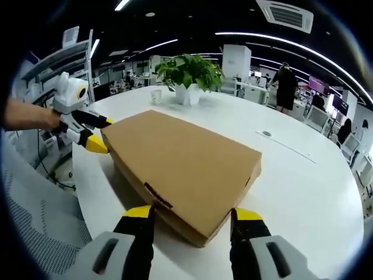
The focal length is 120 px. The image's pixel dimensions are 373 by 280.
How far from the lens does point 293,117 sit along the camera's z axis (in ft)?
6.74

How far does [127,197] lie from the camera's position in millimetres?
204

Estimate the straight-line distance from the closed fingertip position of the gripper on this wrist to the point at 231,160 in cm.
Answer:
5.8

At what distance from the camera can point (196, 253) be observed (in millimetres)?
132

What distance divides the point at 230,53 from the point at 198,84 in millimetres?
5428

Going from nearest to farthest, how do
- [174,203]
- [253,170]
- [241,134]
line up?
[174,203], [253,170], [241,134]

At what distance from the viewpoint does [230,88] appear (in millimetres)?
2840

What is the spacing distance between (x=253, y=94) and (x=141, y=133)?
315.8 centimetres

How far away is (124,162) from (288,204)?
0.31 meters

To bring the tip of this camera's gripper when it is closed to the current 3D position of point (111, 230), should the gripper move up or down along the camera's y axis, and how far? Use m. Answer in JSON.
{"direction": "down", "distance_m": 0.081}

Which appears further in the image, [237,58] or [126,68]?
[126,68]

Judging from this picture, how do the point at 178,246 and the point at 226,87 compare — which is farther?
the point at 226,87

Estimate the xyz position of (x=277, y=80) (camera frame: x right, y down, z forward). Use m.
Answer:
(1.821, -1.480, 1.817)

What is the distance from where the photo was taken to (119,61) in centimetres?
429.1

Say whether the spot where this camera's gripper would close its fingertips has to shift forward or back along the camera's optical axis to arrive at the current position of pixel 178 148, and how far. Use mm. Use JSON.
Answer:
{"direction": "forward", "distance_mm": 32}

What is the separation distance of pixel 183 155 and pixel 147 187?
5.8 cm

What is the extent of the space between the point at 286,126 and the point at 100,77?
23.107ft

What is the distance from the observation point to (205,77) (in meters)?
0.55

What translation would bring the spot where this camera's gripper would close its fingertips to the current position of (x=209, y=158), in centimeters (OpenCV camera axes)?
(1.0, -4.6, 1.8)

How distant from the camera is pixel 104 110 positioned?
2.246ft

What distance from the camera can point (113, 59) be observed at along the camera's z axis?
4003mm

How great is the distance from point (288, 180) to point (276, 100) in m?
2.94

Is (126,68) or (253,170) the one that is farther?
(126,68)

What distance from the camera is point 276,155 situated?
32.0cm

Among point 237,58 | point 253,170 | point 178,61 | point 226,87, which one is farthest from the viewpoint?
point 237,58

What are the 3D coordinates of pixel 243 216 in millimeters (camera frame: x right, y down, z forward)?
(43, 56, 86)

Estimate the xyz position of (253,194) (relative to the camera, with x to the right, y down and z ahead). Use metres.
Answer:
(0.127, 0.089, 0.217)
